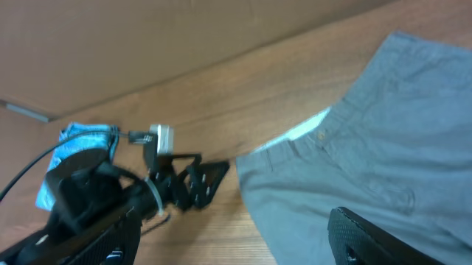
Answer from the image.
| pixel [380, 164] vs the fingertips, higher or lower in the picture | higher |
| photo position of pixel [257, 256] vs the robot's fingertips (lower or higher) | lower |
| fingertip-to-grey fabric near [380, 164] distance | 400 millimetres |
